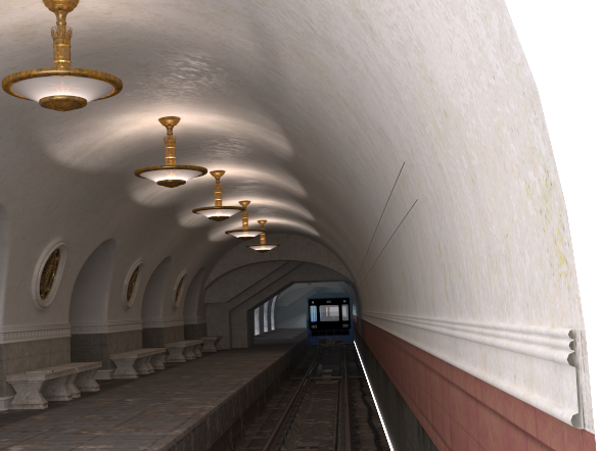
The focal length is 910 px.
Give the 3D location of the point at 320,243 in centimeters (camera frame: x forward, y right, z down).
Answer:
(3083, 64, 61)

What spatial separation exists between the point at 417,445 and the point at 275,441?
615cm

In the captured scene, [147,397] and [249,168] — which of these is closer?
[147,397]

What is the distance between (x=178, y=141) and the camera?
45.9 feet

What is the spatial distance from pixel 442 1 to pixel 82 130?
30.4 ft

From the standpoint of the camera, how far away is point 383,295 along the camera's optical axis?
1317 centimetres

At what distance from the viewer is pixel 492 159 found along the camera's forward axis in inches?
128

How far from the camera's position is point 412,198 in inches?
239

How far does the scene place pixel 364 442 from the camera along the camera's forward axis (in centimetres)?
1586

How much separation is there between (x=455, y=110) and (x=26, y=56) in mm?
6186

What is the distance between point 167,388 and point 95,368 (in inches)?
52.1

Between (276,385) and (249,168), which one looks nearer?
(249,168)

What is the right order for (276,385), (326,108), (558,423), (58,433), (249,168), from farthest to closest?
1. (276,385)
2. (249,168)
3. (58,433)
4. (326,108)
5. (558,423)

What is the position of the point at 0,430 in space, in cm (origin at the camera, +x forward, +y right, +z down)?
(1050, -359, 245)

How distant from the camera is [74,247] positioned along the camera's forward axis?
15592 mm

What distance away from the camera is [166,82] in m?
10.4

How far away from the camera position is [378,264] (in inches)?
502

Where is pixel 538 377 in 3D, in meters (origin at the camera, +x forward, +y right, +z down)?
(2.95, 0.75, 0.48)

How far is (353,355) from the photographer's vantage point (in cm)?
4553

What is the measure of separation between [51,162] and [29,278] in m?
2.55

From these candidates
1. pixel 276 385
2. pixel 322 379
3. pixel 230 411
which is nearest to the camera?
pixel 230 411

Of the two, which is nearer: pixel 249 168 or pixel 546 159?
pixel 546 159

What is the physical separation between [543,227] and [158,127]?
1059 centimetres
